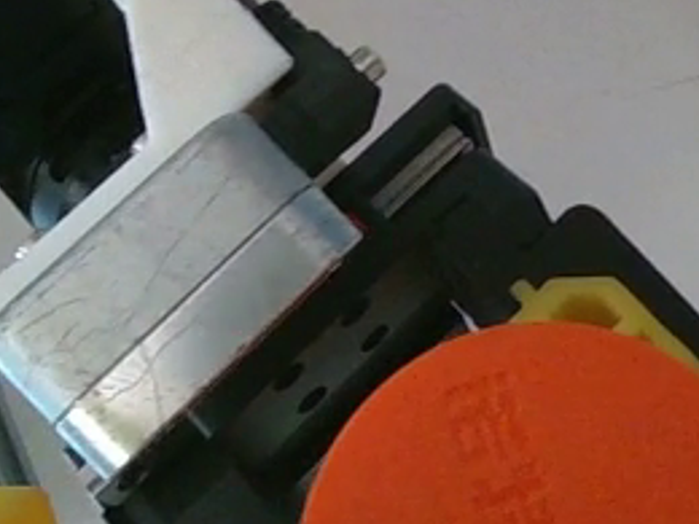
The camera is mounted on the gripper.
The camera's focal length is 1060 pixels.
Which is farther from the spot the photo was taken from, point (208,487) or point (660,108)?
Answer: I think point (660,108).
Point (689,452) or point (668,200), which one's closer?
Answer: Point (689,452), I think.
What is the distance between the camera and point (565,84)?
Answer: Somewhere near 500mm.
between point (692,92) and point (84,506) which is further from camera
Answer: That would be point (84,506).
How much distance lies between point (565,84) and point (84,506), point to point?
Answer: It comes to 343mm.
